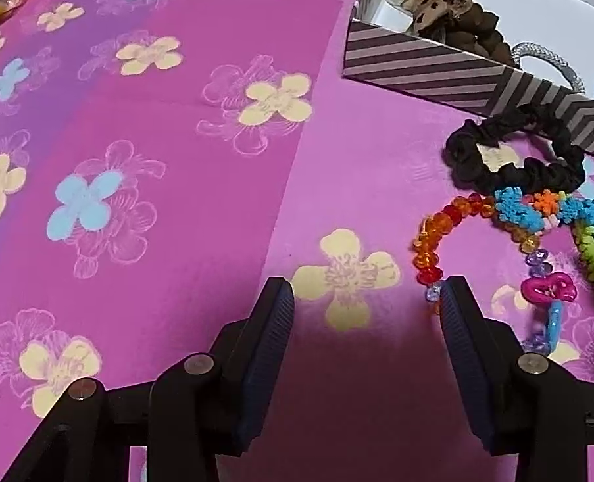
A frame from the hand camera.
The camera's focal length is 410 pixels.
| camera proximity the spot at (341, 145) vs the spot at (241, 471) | The spot at (241, 471) |
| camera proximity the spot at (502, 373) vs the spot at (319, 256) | The spot at (502, 373) |
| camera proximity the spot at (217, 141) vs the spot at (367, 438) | The spot at (367, 438) |
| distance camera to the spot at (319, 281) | 151 millimetres |
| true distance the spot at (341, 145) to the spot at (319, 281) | 66 millimetres |
